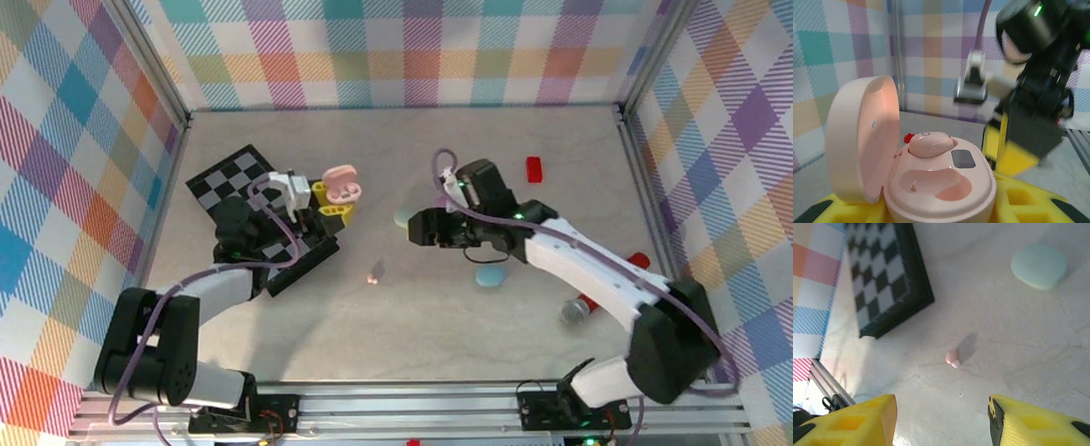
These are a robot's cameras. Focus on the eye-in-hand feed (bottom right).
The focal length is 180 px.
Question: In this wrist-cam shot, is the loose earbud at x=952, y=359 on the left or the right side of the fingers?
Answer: right

